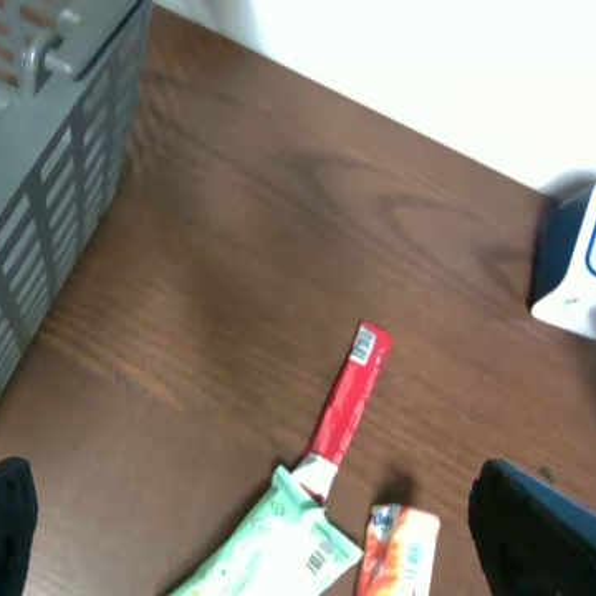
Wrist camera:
Input: Tell me how much farther the gripper must advance to line up with the pale green pouch at (287,553).
A: 0.020 meters
B: 0.042 meters
C: 0.087 meters
D: 0.183 meters
Output: D
Input: To line the hand up with the pale green pouch at (287,553), how far left or right, and how far up or down?
A: 0.027 meters right, then 0.247 meters up
B: 0.027 meters left, then 0.247 meters up
C: 0.027 meters left, then 0.247 meters down
D: 0.027 meters right, then 0.247 meters down
Output: D
